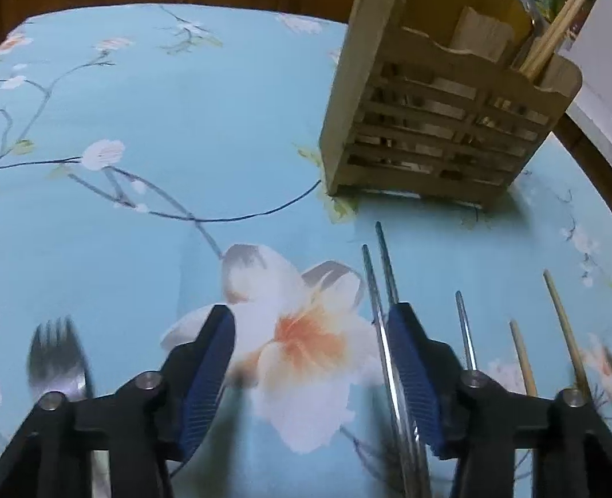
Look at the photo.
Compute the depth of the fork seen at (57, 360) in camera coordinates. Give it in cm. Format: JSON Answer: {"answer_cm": 13}
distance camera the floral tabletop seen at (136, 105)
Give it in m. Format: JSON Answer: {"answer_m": 0.24}
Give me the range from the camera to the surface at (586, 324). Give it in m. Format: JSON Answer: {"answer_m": 0.21}
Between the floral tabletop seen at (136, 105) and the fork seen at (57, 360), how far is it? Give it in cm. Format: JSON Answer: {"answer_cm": 20}
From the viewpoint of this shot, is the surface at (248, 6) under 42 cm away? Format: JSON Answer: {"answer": false}
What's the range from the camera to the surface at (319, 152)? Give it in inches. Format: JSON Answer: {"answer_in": 10}
